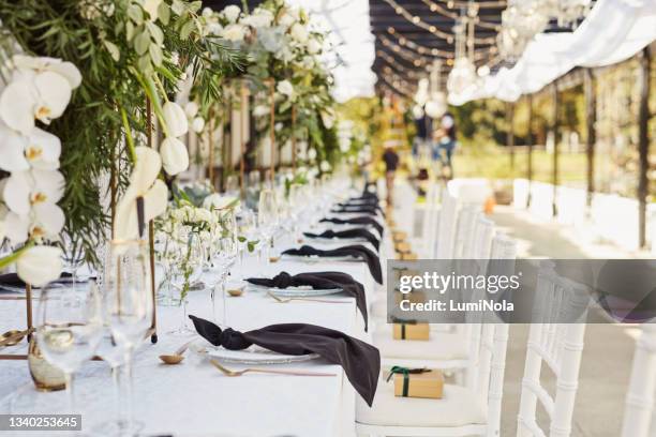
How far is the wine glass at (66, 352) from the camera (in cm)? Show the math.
Endpoints: (73, 280), (73, 412)
Actual size: about 20.3 cm
Apparent size = 412 - 280 = 132 px
Focal length: about 810 px
Distance from the camera = focal length * actual size / apparent size = 810 * 20.3 / 132 = 124.6 cm
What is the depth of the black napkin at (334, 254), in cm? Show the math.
Endpoints: (282, 251), (383, 282)
Actual size: about 41.7 cm
Apparent size = sqrt((383 - 282)^2 + (282 - 251)^2) = 106 px
Distance from the camera = focal length * actual size / apparent size = 810 * 41.7 / 106 = 318.7 cm
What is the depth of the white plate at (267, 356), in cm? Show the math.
Endpoints: (206, 356), (317, 356)
Actual size: about 23.3 cm
Apparent size = 317 - 206 = 111 px
Distance from the camera = focal length * actual size / apparent size = 810 * 23.3 / 111 = 170.0 cm
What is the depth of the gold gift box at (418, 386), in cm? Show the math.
Endpoints: (393, 384), (443, 384)
Actual size: about 16.0 cm
Apparent size = 443 - 393 = 50 px
Distance from the camera = focal length * actual size / apparent size = 810 * 16.0 / 50 = 259.2 cm
